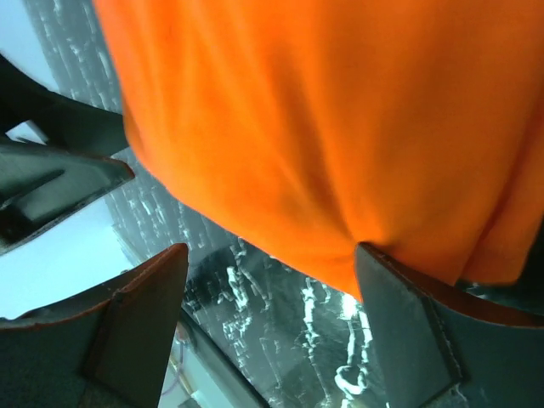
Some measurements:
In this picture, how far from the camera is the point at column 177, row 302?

13.0 centimeters

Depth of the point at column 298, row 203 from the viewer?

14.1 centimeters

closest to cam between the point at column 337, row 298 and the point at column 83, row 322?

The point at column 83, row 322

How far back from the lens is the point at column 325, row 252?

15.0 centimeters

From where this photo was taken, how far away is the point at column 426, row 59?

8.9 centimeters

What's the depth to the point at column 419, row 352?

8.6 centimeters

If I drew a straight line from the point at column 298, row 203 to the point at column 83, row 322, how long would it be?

9.2 centimeters

